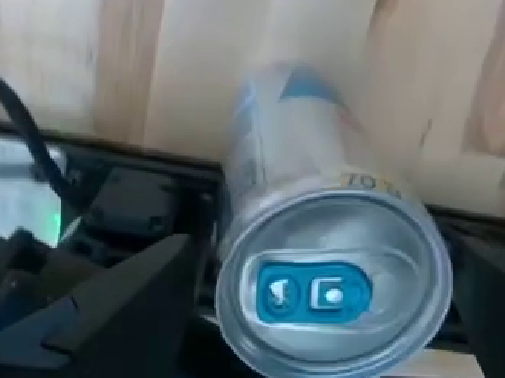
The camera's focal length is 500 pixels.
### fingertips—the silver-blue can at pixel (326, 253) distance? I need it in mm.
It's 4 mm.

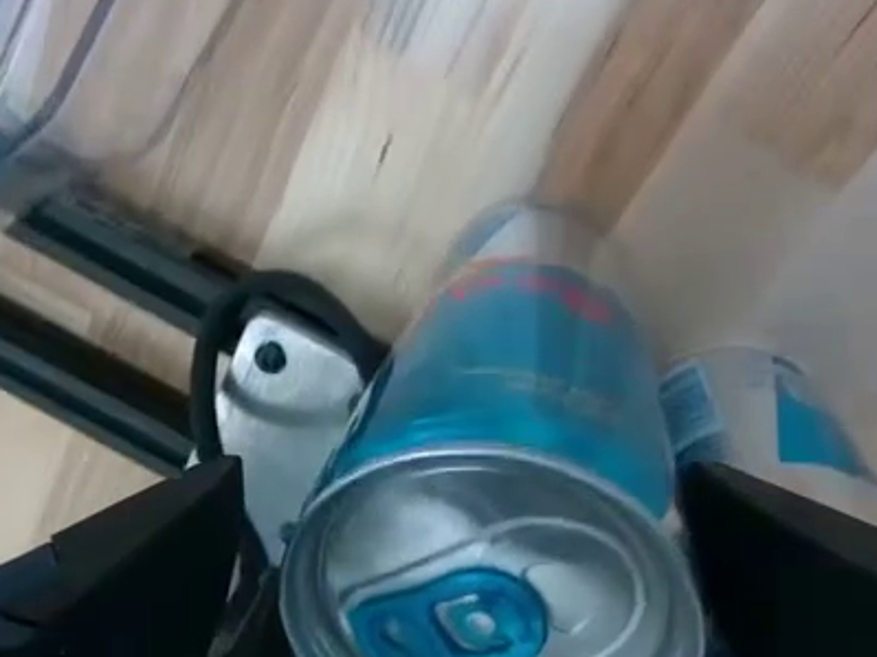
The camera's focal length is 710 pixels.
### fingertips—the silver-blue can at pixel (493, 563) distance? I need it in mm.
It's 25 mm.

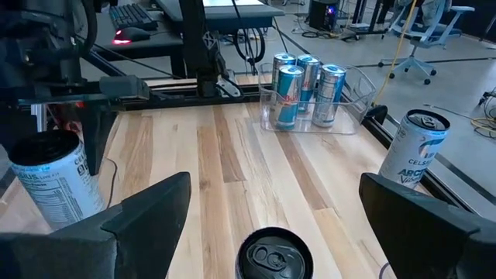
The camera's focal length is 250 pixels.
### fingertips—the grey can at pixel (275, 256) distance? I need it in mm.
It's 99 mm.

